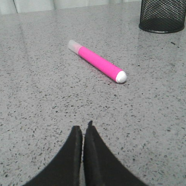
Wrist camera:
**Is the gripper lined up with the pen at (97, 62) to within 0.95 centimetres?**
Nope.

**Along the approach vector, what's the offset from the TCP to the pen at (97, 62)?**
154 millimetres ahead.

